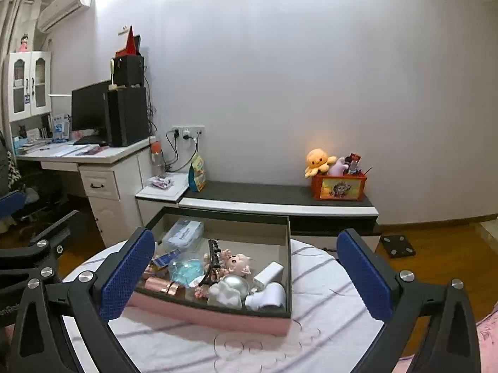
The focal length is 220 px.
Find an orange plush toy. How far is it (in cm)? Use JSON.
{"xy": [318, 160], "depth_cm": 122.0}
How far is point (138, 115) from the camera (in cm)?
127.2
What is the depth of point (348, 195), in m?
1.21
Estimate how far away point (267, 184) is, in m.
1.48
